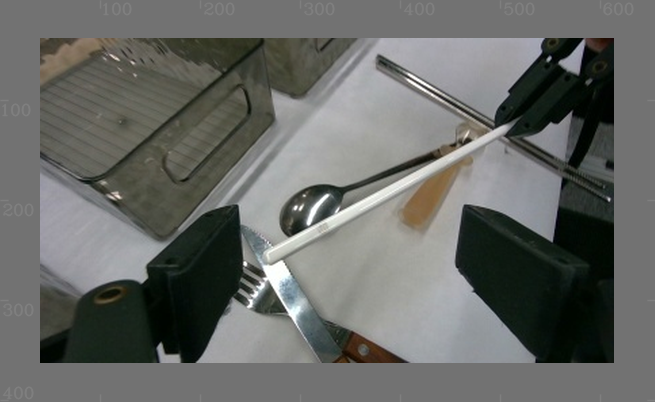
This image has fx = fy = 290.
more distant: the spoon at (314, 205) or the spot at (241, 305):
the spoon at (314, 205)
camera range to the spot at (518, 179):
238 mm
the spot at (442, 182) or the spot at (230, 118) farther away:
the spot at (230, 118)
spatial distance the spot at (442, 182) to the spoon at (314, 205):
99 mm
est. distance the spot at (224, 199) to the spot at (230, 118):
92 mm
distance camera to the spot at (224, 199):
232 mm
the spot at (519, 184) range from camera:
235 mm
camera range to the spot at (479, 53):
335 mm
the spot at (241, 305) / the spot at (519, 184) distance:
231 mm
